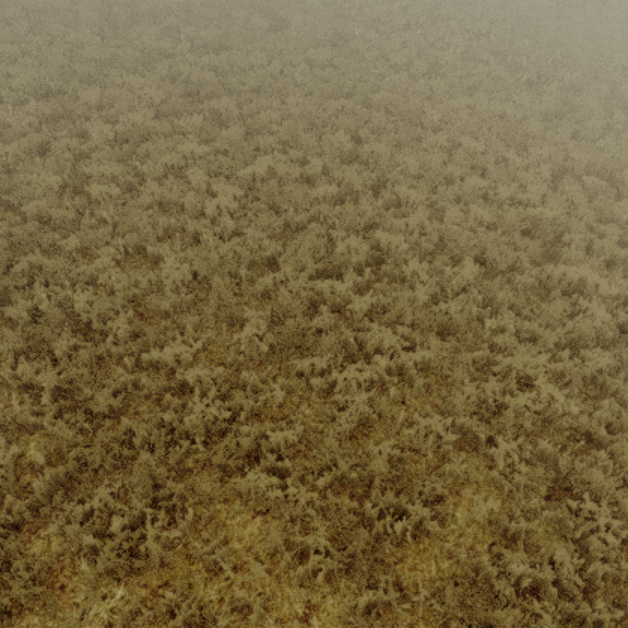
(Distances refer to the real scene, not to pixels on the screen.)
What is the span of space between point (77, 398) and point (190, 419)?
4.62 feet

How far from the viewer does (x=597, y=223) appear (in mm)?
9481

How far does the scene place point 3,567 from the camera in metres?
5.38

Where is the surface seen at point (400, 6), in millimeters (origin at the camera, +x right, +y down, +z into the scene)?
(3712, -13109, 19350)

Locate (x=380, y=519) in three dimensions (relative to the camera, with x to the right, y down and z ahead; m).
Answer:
(0.82, 2.41, 5.82)

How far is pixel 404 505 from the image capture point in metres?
5.63

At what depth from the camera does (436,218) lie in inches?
389

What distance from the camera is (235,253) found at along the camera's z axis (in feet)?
29.5

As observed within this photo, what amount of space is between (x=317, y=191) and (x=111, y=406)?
529 centimetres

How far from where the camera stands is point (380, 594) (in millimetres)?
5064

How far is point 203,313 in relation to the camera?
787 centimetres

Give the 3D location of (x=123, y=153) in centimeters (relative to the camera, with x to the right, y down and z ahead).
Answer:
(-402, -348, 1062)

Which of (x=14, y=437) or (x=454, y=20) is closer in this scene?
(x=14, y=437)

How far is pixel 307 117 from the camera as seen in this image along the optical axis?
1208 cm

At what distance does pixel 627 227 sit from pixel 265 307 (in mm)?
8074

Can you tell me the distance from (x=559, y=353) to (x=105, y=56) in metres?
14.4

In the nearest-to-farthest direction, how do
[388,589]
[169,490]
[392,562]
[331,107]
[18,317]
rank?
[388,589]
[392,562]
[169,490]
[18,317]
[331,107]

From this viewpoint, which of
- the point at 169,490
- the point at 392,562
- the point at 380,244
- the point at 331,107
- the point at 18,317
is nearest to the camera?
the point at 392,562

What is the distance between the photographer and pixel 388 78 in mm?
14123

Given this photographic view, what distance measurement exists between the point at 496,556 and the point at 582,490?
1.38m

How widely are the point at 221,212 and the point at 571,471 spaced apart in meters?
7.25

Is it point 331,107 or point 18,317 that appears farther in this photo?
point 331,107

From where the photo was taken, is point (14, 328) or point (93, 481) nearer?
point (93, 481)
